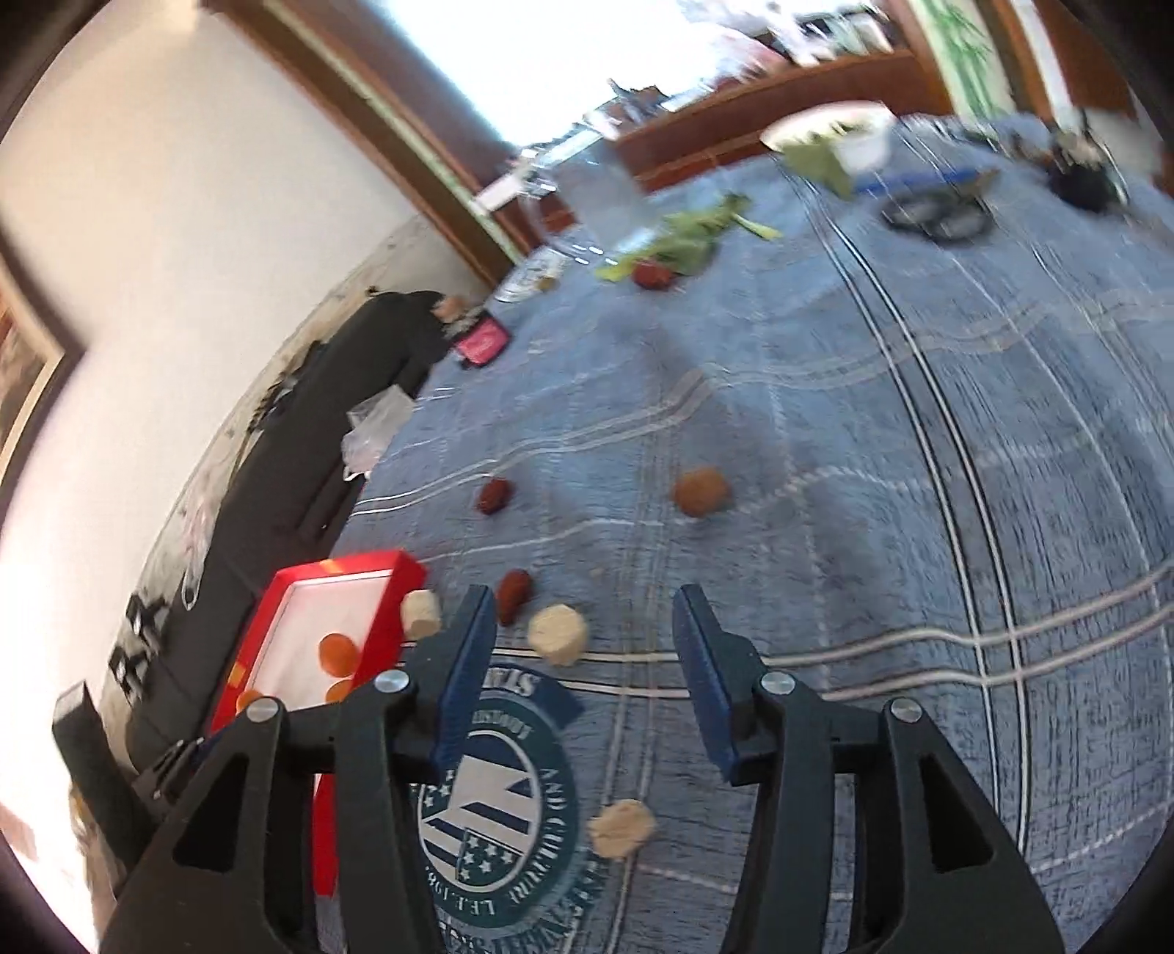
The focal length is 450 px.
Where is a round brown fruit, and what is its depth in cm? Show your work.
Pixel: (703, 494)
Opposite edges: (674, 502), (728, 482)
Size in pixels = √((728 − 674)² + (502 − 482)²) = 58 px
Actual size ≈ 2.7 cm
Distance from the camera = focal length × actual size / size in pixels = 450 × 2.7 / 58 = 20.9 cm
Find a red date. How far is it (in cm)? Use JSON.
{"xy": [514, 591], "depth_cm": 23.7}
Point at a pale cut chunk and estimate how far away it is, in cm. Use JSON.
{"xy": [560, 633], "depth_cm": 19.8}
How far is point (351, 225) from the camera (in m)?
1.300
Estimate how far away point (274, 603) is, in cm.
41.4
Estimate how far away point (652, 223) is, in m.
0.411
